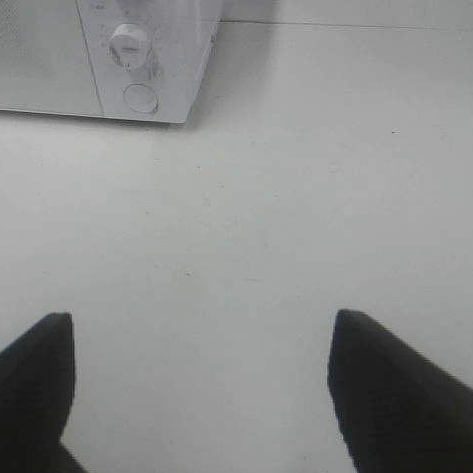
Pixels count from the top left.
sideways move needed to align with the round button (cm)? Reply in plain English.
Compared with the fingertips, the round button sits off to the side by 5.4 centimeters to the left.
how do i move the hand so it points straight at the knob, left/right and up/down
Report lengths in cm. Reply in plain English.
Pointing the fingers straight at the knob calls for a shift of 5.6 centimeters to the left and 5.8 centimeters up.
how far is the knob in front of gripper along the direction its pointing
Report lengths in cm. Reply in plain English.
For the fingertips to be even with the knob, the arm must advance 37.8 centimeters.
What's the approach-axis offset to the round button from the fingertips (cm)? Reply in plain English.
The approach-axis offset between the TCP and the round button is 42.5 centimeters.
